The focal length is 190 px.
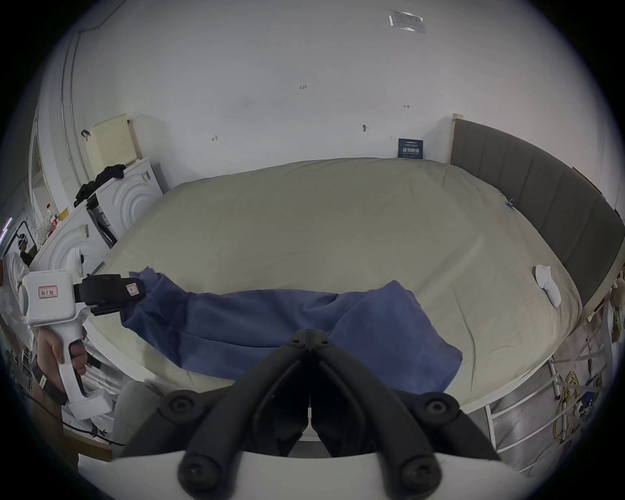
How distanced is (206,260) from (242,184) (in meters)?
0.57

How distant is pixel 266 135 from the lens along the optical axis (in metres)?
1.00

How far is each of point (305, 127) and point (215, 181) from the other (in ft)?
2.15

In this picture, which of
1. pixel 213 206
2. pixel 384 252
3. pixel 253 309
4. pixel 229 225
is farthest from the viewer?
pixel 213 206

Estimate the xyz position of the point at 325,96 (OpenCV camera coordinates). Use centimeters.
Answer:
(7.5, -89.1, 82.5)

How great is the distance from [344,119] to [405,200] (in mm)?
720

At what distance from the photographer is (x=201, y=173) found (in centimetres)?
117.6

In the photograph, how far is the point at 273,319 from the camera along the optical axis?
266mm

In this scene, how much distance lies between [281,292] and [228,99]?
4.063 ft

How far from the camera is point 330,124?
37.05 inches

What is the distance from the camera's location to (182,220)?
0.67 m

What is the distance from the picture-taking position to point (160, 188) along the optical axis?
1128mm

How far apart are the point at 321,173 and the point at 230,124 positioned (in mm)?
743

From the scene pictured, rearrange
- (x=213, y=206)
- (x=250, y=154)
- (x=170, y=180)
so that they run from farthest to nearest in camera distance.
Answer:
(x=170, y=180) → (x=250, y=154) → (x=213, y=206)

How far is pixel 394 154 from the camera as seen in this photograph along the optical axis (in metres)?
1.02

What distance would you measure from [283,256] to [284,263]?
23 millimetres

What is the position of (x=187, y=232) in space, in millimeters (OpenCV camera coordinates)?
(-454, -64, 574)

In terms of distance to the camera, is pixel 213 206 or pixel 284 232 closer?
pixel 284 232

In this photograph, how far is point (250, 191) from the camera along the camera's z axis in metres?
0.76

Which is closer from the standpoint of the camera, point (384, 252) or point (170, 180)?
point (384, 252)

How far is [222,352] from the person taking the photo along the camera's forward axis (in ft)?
0.69

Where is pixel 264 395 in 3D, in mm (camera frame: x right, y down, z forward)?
(-17, 51, 51)

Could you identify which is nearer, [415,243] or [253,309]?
[253,309]
